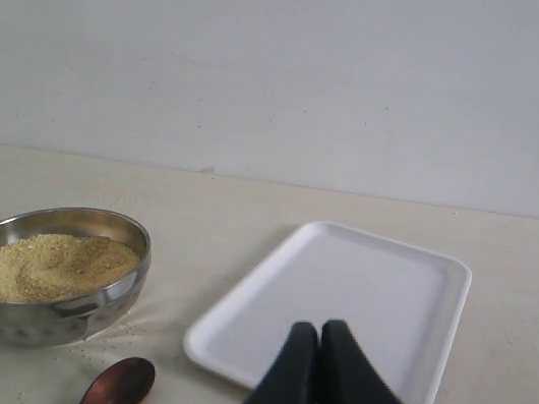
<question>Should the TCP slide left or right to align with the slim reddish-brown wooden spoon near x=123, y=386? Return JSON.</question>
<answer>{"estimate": "left"}</answer>
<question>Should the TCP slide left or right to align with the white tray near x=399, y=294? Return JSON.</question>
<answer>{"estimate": "right"}</answer>
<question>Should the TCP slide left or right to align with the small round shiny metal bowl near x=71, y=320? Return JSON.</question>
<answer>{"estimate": "left"}</answer>
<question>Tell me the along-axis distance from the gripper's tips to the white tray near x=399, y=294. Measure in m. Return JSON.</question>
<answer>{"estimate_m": 0.333}</answer>
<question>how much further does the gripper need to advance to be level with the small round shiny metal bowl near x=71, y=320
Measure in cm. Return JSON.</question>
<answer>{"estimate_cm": 20.8}</answer>
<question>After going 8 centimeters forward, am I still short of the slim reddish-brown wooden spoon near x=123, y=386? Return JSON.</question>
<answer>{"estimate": true}</answer>
